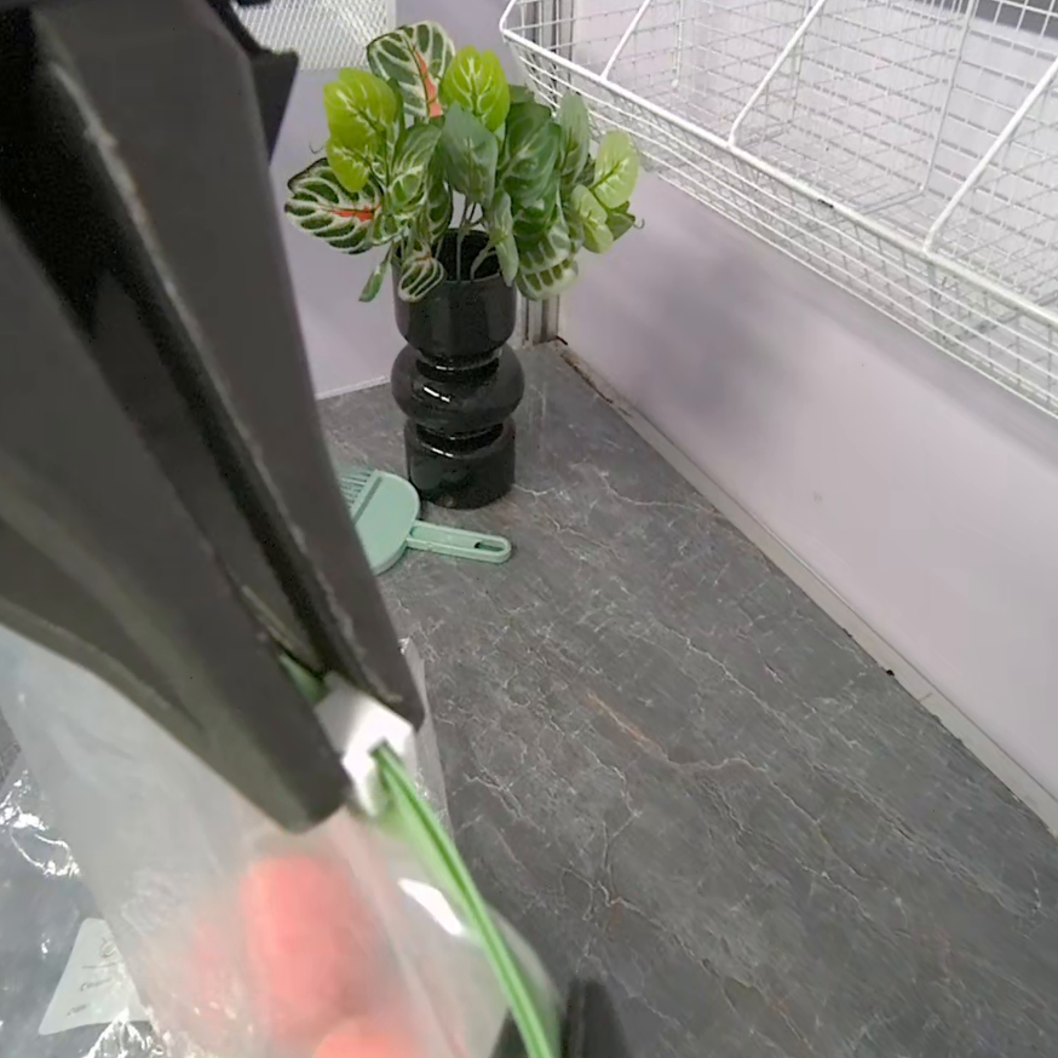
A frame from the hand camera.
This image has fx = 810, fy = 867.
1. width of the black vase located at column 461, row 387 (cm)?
9.8
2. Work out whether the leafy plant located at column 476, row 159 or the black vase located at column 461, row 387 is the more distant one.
black vase
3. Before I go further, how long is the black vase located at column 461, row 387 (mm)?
201
